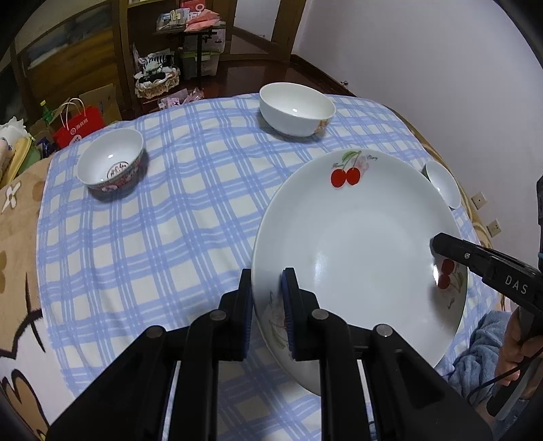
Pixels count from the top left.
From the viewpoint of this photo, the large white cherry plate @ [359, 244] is 0.153 metres away.
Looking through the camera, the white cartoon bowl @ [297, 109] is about 0.367 metres away.
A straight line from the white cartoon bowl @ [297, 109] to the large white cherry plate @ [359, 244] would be 0.321 metres long.
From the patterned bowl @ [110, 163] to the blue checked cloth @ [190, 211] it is 0.179 metres.
